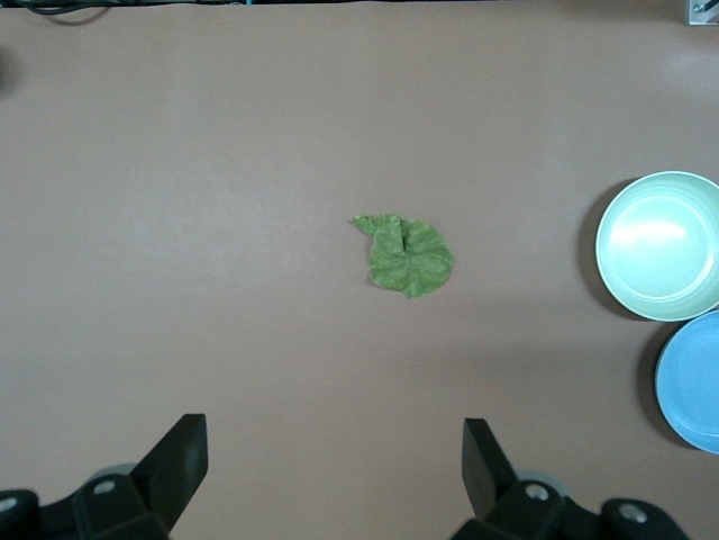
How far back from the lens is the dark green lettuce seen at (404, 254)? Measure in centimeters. 58.8 centimeters
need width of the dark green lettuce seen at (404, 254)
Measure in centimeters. 10.5 centimeters
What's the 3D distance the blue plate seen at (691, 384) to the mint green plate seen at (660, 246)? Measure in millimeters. 193 millimeters
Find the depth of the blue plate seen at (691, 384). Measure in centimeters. 59.1 centimeters
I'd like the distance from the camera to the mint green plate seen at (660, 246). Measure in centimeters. 58.7 centimeters
